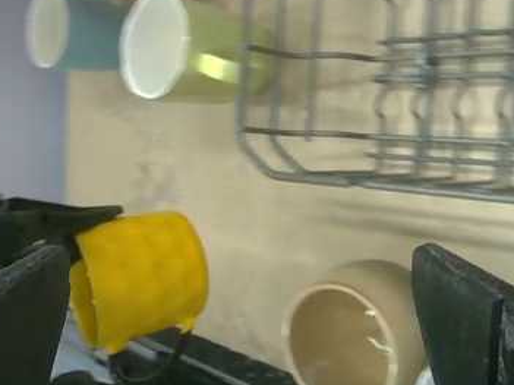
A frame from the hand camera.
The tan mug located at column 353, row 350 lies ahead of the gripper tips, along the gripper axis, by 3.5 in.
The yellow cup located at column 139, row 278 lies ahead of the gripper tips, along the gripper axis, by 4.4 in.
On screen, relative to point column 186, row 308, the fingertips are higher.
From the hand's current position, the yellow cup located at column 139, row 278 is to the left.
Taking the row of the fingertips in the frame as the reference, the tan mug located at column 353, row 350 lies below it.
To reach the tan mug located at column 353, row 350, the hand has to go right.
